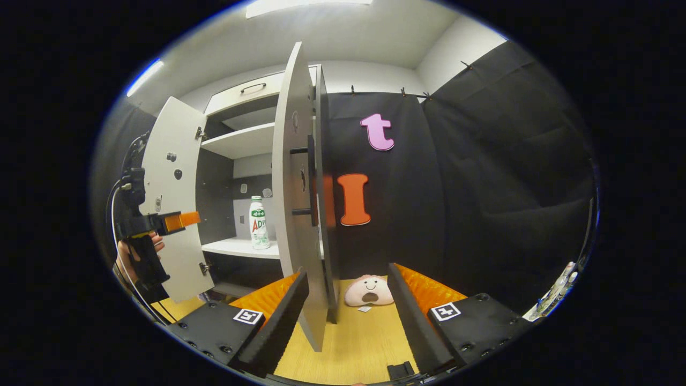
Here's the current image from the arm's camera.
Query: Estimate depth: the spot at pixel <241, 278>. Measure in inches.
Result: Approximately 23.6 inches
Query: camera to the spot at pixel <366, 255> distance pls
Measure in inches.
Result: Approximately 36.3 inches
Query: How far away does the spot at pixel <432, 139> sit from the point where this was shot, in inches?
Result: Approximately 38.7 inches
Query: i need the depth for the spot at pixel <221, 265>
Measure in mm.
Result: Approximately 571 millimeters
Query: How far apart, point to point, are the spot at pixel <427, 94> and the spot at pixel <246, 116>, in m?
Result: Approximately 1.259 meters
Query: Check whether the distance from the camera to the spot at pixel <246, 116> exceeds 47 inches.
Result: No
